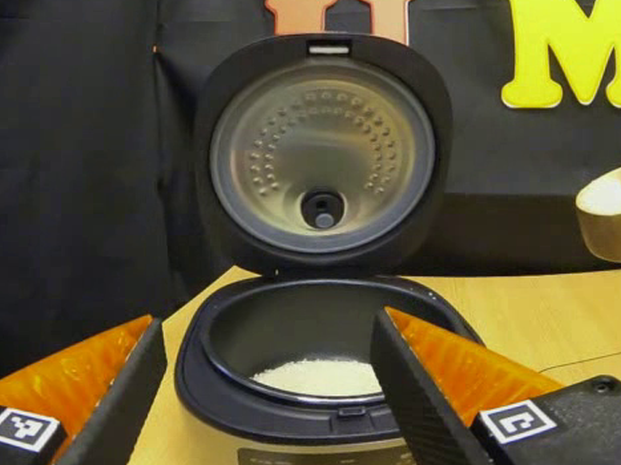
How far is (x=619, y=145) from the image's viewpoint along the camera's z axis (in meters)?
0.570

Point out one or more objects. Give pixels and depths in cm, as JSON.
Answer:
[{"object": "rice cooker", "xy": [299, 445], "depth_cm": 19.8}]

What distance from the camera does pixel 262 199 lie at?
373 mm

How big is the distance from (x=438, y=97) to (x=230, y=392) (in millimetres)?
280

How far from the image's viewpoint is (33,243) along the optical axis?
74.0cm

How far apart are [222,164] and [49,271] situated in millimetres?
674

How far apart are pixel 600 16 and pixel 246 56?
0.645m

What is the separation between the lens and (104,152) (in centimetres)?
82.6

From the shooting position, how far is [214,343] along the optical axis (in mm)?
301

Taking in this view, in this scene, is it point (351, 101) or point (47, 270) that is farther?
point (47, 270)

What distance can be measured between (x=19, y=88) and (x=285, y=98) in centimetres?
64.2

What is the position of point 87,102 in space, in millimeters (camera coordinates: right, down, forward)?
(-471, -292, 756)

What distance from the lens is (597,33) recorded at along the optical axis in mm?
518

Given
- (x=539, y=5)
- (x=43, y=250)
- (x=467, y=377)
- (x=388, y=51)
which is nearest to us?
(x=467, y=377)

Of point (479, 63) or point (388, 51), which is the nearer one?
point (388, 51)

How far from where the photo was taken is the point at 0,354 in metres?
0.715

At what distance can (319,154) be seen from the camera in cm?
35.0

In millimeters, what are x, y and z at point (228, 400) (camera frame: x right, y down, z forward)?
(-46, 119, 237)
